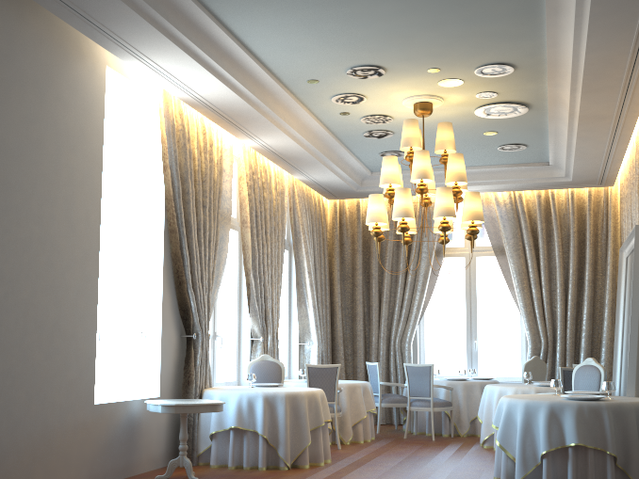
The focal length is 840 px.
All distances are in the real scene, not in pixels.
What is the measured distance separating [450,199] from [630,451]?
3242 mm

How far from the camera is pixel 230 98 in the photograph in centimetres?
926

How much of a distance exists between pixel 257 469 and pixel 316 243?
596 centimetres

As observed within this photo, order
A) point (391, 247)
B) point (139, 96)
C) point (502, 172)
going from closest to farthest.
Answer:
point (139, 96) < point (502, 172) < point (391, 247)

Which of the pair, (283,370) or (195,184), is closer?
(195,184)

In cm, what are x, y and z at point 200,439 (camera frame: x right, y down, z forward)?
(-133, 224, 928)

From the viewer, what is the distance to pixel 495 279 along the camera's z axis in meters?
21.3

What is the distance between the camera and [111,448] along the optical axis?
8.03 metres

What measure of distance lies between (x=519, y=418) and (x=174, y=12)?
4.95 meters

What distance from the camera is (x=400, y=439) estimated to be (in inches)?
484

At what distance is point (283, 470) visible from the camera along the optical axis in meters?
8.97

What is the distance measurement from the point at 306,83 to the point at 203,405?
3835 millimetres

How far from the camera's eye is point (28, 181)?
6.87 metres

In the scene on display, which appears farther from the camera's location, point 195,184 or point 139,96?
point 195,184

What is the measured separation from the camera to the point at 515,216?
47.9 ft

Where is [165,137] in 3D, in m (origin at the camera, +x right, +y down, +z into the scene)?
(-1.70, -1.12, 9.19)

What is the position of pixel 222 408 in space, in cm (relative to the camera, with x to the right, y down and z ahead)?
(-97, 171, 836)

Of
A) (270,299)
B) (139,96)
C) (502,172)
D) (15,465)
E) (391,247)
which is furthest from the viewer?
(391,247)

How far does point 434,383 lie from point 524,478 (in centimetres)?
506

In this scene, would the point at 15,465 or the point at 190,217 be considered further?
the point at 190,217

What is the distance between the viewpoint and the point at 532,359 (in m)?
12.6

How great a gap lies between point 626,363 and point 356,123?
4.54 meters

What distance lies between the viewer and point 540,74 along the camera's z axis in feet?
30.5
